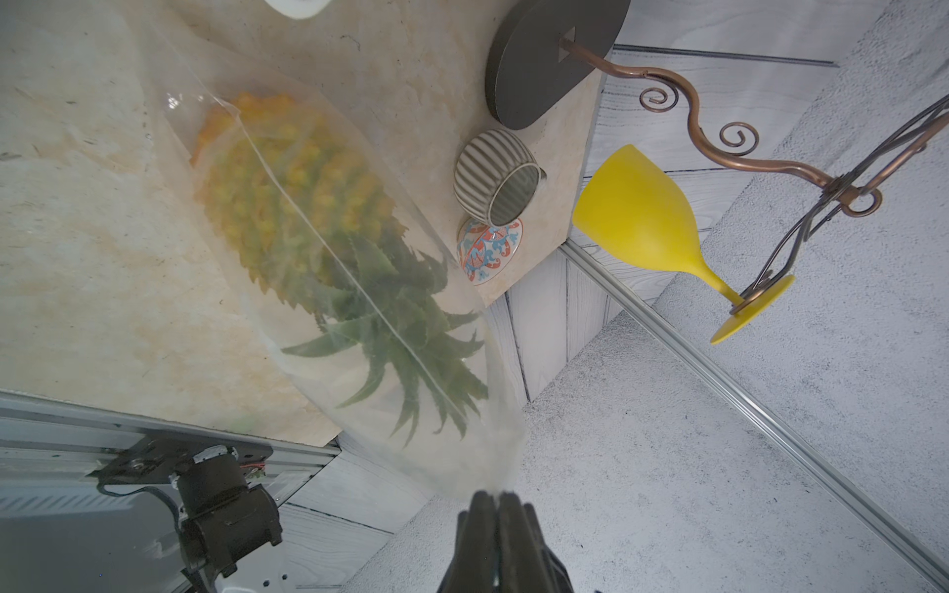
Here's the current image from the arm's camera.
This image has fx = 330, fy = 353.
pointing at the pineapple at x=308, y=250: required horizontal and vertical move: Roughly 9.0 cm left and 3.9 cm up.
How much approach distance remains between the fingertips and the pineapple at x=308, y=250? 10.2 cm forward.
